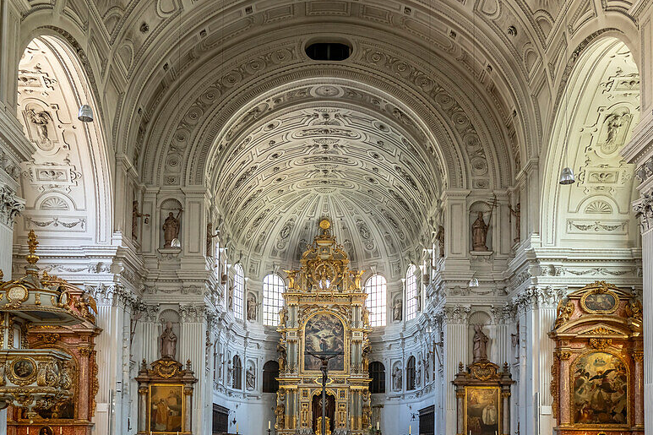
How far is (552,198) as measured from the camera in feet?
98.0

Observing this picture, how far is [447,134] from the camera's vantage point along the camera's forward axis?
3535 cm

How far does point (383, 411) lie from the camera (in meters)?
55.4

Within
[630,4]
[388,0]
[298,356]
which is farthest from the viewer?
[298,356]

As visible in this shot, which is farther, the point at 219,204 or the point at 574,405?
the point at 219,204

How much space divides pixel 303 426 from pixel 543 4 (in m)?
30.4

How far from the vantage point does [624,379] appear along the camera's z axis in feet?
93.2

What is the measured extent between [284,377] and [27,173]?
89.6 feet

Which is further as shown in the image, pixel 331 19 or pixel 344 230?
pixel 344 230

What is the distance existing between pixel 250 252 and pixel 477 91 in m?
22.9

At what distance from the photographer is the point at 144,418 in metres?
33.3

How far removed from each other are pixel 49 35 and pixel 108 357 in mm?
10310

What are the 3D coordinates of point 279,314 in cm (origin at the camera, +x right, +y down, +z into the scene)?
(-268, 550, 5696)

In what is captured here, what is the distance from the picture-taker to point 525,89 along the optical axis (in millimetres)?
30998

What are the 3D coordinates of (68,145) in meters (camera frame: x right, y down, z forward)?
(-7.16, -1.99, 27.84)

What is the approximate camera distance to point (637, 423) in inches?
1102

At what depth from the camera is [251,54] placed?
34719 millimetres

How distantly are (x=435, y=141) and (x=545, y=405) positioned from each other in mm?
10556

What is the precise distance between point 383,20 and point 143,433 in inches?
625

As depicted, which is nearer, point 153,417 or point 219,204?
point 153,417

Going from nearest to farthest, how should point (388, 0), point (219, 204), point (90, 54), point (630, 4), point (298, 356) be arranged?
point (630, 4)
point (90, 54)
point (388, 0)
point (219, 204)
point (298, 356)

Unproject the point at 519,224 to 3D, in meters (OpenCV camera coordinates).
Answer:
(6.48, 0.23, 33.86)

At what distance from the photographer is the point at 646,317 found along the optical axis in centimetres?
2013
